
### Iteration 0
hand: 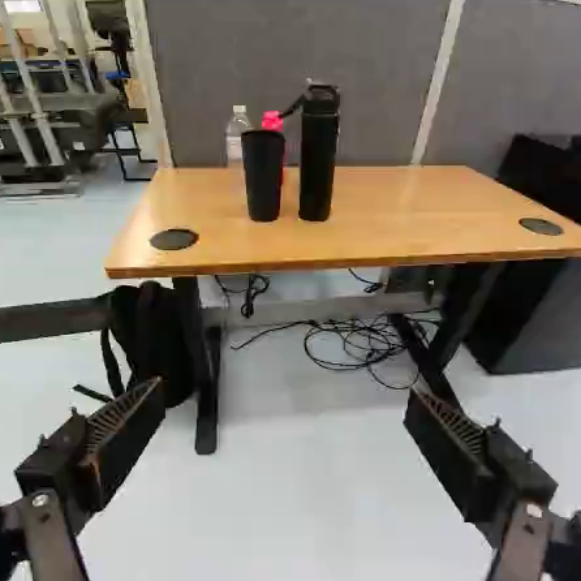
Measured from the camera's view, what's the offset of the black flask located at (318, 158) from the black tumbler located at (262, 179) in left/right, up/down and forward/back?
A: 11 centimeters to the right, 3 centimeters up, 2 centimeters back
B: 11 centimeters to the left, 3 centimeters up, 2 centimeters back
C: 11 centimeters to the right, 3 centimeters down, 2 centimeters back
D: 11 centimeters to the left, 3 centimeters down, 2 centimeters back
A
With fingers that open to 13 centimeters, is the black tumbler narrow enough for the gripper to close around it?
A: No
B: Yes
B

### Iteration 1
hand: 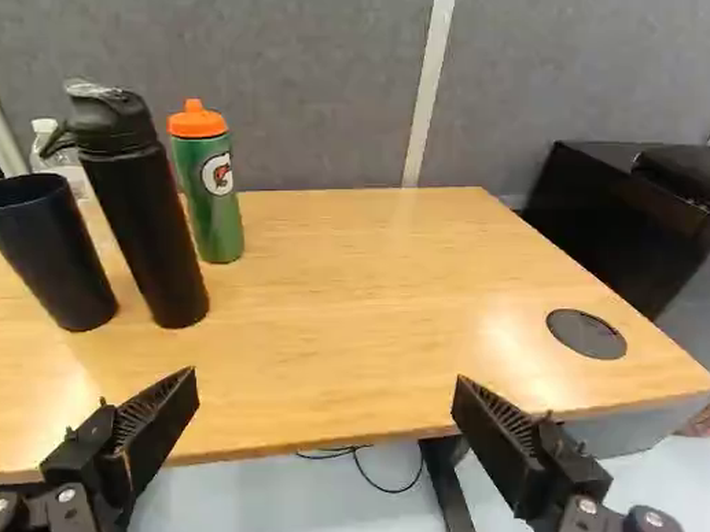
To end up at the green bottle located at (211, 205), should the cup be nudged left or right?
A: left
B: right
B
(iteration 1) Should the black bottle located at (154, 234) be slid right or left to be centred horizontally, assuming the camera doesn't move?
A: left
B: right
B
